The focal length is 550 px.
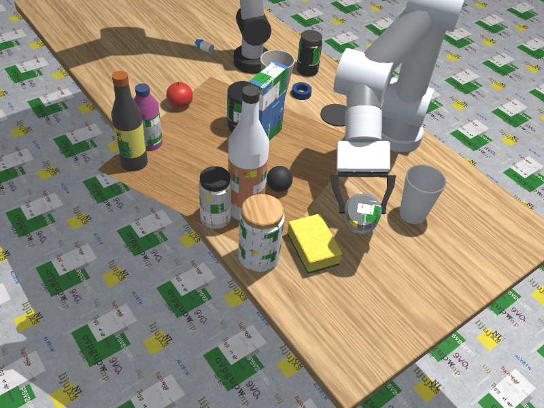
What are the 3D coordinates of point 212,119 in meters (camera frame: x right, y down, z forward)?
(-0.146, -0.208, 1.357)

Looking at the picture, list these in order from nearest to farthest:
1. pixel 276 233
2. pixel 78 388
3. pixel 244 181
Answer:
pixel 276 233 < pixel 244 181 < pixel 78 388

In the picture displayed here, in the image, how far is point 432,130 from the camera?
2.560m

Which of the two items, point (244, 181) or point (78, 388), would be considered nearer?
point (244, 181)

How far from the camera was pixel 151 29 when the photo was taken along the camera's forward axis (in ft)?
5.292

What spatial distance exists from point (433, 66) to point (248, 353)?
1.048m

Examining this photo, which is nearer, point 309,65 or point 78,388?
point 309,65

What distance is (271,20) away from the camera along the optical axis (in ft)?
5.553

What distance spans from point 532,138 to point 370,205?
1900mm

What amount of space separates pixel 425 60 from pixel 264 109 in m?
0.349

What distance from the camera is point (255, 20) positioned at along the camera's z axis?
1387 mm

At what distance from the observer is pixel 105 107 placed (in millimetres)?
1363

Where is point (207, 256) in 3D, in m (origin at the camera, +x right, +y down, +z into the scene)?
(-0.232, 0.188, 1.998)

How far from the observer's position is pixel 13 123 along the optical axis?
2.409m

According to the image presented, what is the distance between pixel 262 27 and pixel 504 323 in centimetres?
127.7

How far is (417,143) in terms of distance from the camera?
1.317 meters

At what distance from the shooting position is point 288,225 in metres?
1.105
